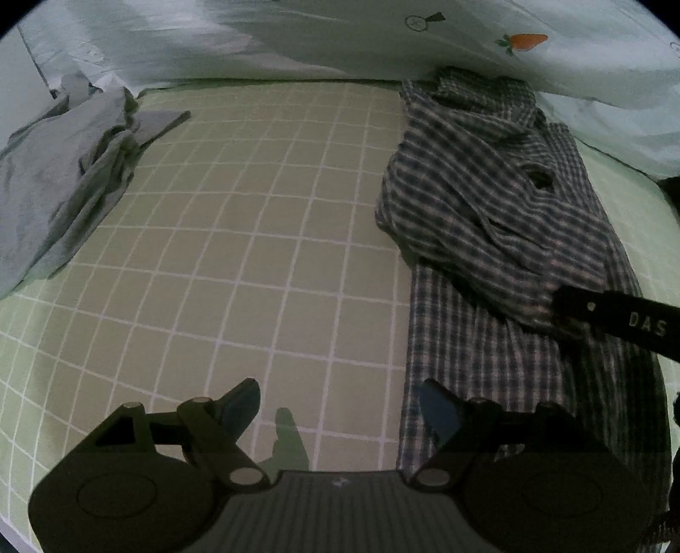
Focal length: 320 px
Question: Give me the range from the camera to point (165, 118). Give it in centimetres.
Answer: roughly 34.4 centimetres

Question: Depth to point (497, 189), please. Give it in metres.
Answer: roughly 0.196 metres

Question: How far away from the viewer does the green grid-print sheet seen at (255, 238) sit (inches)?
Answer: roughly 9.6 inches

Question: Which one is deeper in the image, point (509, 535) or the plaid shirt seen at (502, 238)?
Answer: the plaid shirt seen at (502, 238)

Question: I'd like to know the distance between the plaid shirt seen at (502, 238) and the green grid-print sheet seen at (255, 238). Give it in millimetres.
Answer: roughly 185 millimetres

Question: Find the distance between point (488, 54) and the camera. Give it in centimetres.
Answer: roughly 30.6 centimetres

